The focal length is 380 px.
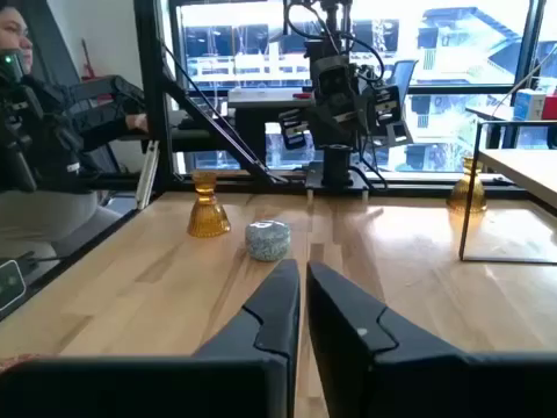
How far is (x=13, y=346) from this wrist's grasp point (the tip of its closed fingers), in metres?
0.37

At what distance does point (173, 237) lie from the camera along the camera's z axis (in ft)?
1.91

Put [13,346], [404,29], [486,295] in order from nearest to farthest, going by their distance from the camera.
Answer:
[13,346] → [486,295] → [404,29]

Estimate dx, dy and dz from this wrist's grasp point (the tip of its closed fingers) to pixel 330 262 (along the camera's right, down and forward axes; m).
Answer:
(0.060, 0.053, 0.391)

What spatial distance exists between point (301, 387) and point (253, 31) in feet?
11.29

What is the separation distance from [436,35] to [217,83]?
202.5cm

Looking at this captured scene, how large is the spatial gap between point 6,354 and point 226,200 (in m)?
0.45

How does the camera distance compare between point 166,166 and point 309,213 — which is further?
point 166,166

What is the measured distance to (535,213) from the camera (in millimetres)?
658

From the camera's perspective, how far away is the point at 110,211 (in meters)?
0.69

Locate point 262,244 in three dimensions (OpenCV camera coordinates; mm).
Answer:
(-21, 46, 493)

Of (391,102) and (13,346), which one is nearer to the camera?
(13,346)

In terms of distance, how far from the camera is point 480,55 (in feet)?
11.15

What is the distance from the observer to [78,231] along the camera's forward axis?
604 mm

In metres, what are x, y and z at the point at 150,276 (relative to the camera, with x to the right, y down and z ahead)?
(-0.161, 0.085, 0.468)

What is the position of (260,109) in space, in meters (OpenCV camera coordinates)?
(-0.056, -0.306, 1.159)

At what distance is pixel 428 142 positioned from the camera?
3.48 metres

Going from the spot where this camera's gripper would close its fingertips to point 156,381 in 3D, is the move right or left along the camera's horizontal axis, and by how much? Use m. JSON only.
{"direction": "left", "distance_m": 0.020}

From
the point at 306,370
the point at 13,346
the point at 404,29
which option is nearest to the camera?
the point at 306,370

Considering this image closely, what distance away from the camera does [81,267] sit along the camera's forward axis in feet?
1.61

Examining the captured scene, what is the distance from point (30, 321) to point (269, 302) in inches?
16.21

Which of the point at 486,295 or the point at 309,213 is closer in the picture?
the point at 486,295

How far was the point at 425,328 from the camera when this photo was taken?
373mm

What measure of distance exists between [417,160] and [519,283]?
3289 millimetres

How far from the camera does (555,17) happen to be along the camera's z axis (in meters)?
3.27

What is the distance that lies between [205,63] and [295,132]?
317.7 centimetres

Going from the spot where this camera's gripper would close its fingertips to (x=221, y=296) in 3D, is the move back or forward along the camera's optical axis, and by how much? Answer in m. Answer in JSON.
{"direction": "forward", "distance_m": 0.316}
